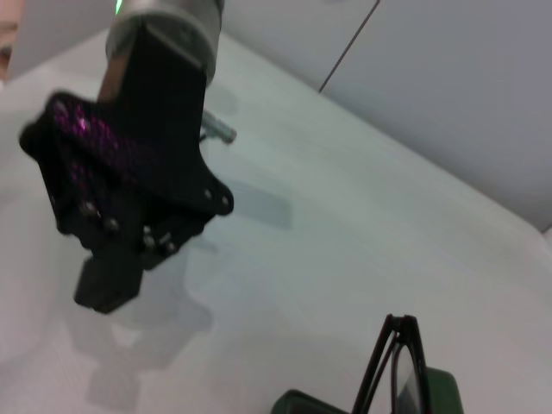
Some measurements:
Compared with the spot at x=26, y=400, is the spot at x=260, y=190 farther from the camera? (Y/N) Y
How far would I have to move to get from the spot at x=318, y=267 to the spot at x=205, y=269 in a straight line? Straight-line distance, the spot at x=318, y=267 to the spot at x=205, y=269: 11.9cm.
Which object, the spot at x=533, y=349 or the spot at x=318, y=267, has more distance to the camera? From the camera's viewpoint, the farther of the spot at x=533, y=349 and the spot at x=318, y=267 is the spot at x=533, y=349.
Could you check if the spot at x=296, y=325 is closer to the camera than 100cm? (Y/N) Y
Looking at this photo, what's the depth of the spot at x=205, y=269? Relative to the camera, the spot at x=205, y=269 sits at a depth of 39.5cm.
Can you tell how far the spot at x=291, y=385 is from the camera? Looking through the camera, the spot at x=291, y=385 is about 36.1cm away.
